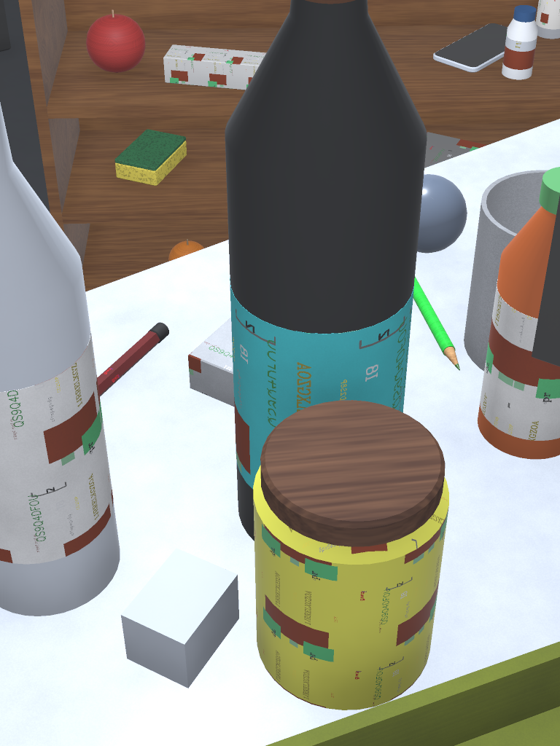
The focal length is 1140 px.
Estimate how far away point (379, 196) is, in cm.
47.5
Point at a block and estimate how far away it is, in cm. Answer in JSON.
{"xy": [181, 617], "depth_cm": 54.2}
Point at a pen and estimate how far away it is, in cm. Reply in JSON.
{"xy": [434, 324], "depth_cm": 76.4}
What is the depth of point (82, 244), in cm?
187.5
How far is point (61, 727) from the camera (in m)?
0.535
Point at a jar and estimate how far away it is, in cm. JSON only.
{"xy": [348, 552], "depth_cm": 47.1}
